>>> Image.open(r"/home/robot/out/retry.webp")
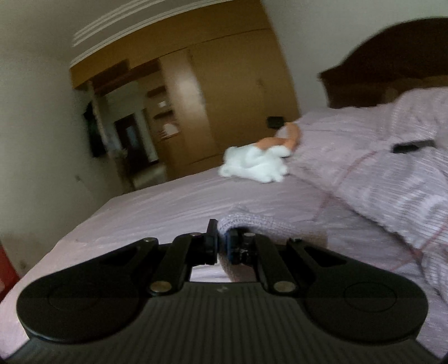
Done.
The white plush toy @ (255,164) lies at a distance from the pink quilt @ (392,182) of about 66 cm.
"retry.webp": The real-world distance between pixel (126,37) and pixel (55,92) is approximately 132 cm.
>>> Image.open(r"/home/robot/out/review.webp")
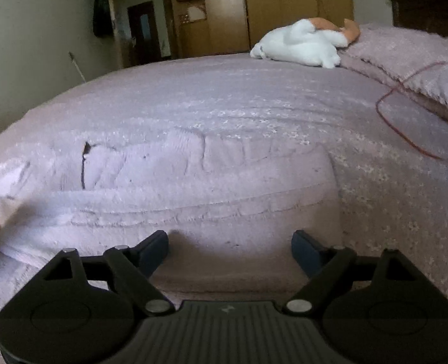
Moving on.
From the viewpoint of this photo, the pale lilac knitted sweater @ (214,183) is 22 cm away.
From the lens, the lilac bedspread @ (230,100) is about 43 cm away.
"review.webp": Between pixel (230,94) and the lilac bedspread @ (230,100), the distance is 5 cm.
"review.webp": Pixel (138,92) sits 60 cm from the camera.
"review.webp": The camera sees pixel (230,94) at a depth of 47 cm.
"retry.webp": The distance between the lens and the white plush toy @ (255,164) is 98 cm.
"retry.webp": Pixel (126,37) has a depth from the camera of 244 cm.
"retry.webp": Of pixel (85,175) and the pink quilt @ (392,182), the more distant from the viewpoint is pixel (85,175).
